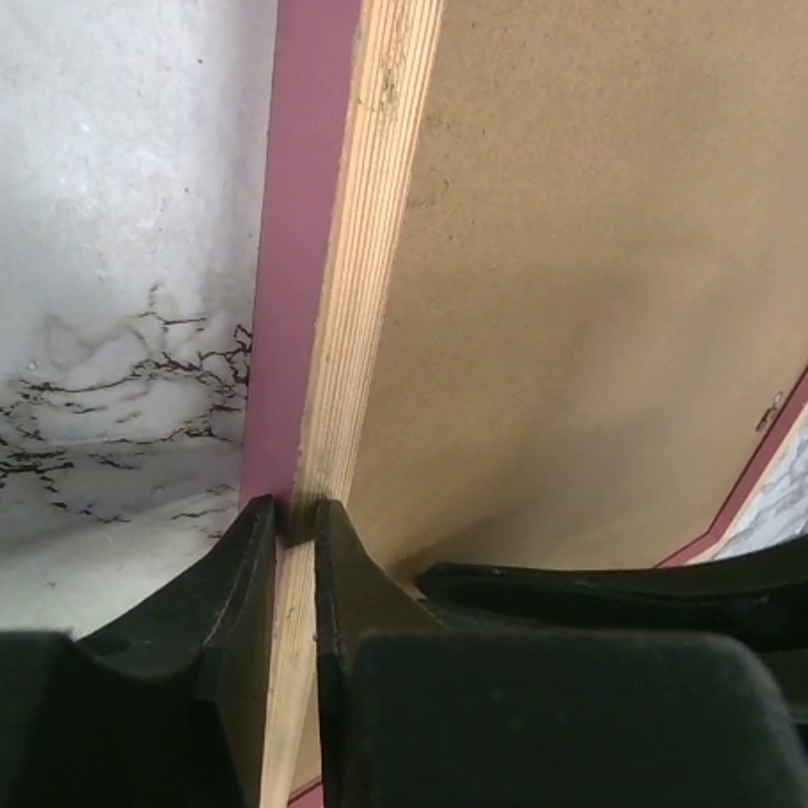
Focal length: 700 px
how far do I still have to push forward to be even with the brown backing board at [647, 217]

8.0 centimeters

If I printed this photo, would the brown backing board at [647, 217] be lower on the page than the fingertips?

no

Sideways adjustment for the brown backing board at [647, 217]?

right 9.2 centimeters

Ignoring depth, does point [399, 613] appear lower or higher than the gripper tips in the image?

lower

